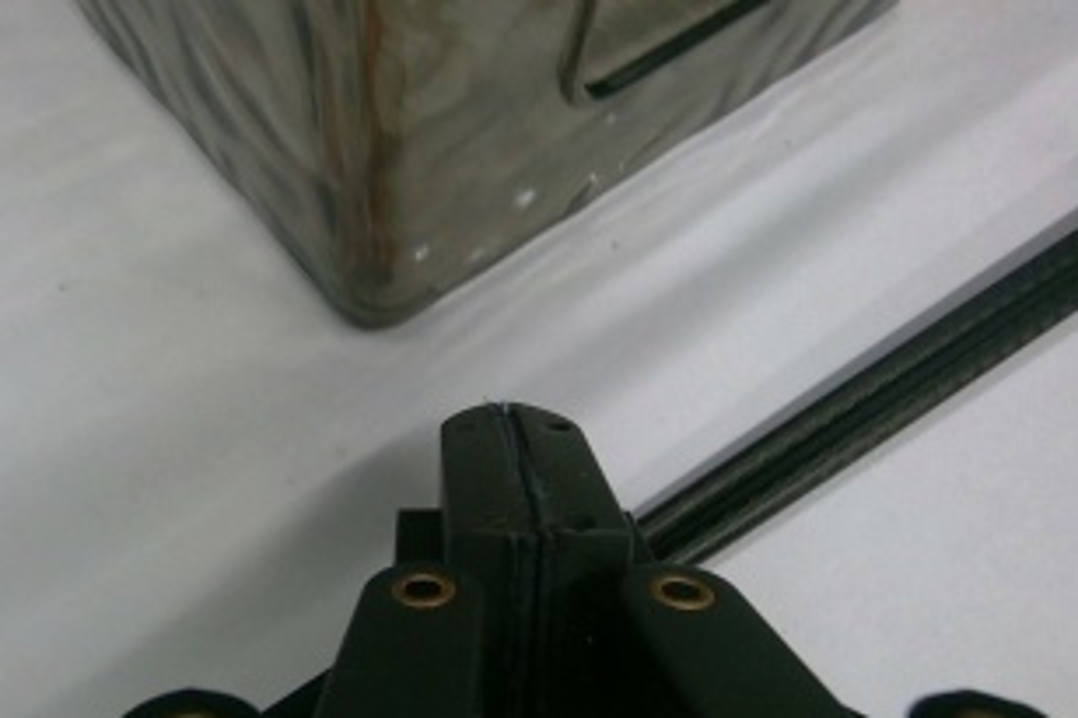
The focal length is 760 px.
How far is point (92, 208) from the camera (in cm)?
13.6
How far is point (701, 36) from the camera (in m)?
0.117
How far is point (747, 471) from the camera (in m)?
0.121
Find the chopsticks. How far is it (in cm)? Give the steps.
Location: (904, 376)
Edges: (905, 344), (943, 402)
Apparent size = sqrt((943 - 905)^2 + (402 - 344)^2) = 69 px
Real size ≈ 1.2 cm
Depth = focal length * real size / apparent size = 760 * 1.2 / 69 = 13.2 cm
